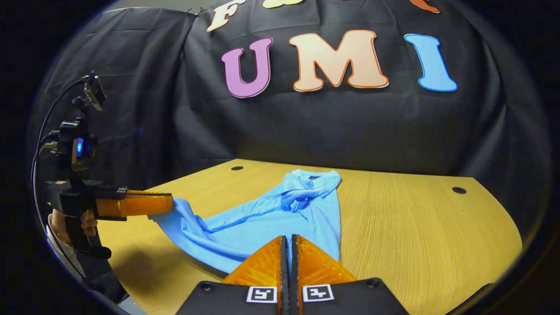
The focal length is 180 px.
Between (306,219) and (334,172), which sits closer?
(306,219)

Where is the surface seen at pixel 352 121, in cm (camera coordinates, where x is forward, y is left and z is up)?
(58.7, -26.0, 14.9)

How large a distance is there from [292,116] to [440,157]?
61.7 cm

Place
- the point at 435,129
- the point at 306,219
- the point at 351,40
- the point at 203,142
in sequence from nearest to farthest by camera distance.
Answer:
the point at 306,219, the point at 435,129, the point at 351,40, the point at 203,142

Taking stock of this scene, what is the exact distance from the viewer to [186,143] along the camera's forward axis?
906mm

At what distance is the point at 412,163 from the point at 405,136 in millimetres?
117

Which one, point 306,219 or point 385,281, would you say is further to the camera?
point 306,219

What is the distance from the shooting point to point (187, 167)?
3.133ft

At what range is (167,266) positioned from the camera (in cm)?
19.4

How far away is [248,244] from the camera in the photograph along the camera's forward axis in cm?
27.6

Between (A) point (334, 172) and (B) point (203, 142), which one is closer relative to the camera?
(A) point (334, 172)

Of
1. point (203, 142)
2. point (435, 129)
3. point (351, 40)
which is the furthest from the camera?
point (203, 142)

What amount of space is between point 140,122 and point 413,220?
111.6 cm

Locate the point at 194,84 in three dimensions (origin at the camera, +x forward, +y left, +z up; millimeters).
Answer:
(828, 485, 463)

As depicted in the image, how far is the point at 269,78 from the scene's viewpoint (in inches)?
26.18

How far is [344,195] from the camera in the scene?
43.6cm

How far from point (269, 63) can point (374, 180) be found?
0.66 metres

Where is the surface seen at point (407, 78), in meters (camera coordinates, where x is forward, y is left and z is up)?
(0.443, -0.447, 0.327)

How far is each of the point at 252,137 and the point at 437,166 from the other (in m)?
0.81

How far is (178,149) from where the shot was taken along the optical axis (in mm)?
922

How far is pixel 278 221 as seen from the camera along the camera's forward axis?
0.34m

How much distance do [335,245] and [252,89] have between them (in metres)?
0.71

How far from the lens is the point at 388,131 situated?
0.53m
